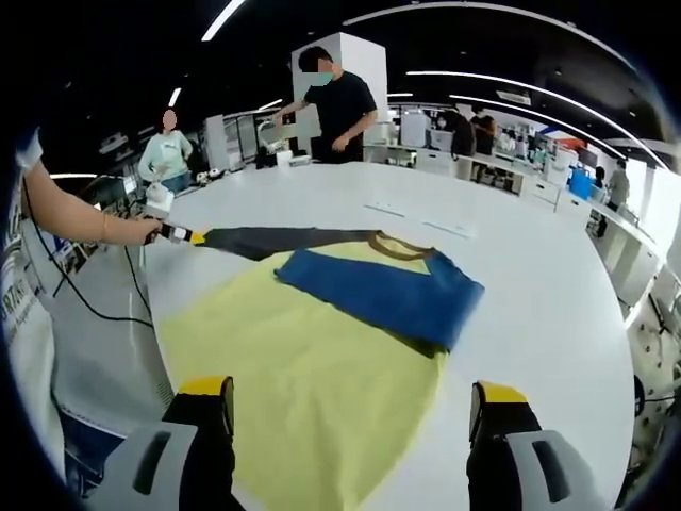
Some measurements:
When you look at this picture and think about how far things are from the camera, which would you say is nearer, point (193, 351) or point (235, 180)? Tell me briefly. Point (193, 351), I think.
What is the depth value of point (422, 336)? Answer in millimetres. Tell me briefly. Depth: 239 millimetres.
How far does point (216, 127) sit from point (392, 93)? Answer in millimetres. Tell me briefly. approx 4583 millimetres
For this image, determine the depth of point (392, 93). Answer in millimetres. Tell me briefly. The depth is 4418 millimetres.
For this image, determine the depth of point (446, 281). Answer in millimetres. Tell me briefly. Looks like 319 millimetres.
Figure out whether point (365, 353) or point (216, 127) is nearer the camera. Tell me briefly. That's point (365, 353).
